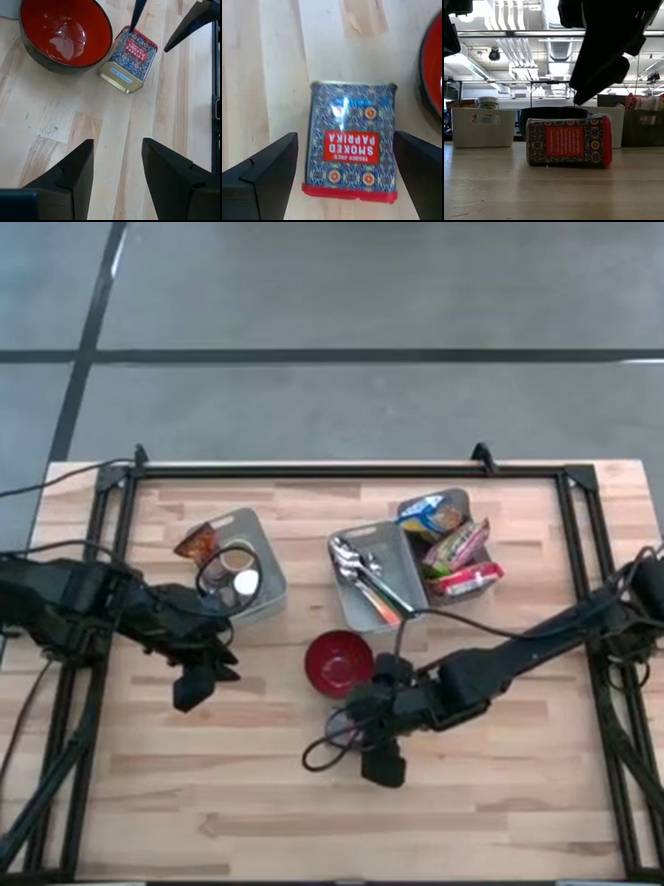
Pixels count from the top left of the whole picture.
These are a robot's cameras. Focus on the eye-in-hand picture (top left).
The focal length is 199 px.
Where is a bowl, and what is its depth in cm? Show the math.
Position in the image: (66, 31)
Opposite edges: (22, 37), (112, 37)
Apparent span = 112 - 22 = 90 px
Actual span ≈ 11.1 cm
Depth = focal length × actual span / apparent span = 199 × 11.1 / 90 = 24.5 cm
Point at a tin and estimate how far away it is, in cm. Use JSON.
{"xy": [129, 52], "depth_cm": 29.2}
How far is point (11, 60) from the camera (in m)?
0.26
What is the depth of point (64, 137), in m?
0.27
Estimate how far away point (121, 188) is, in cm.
28.1
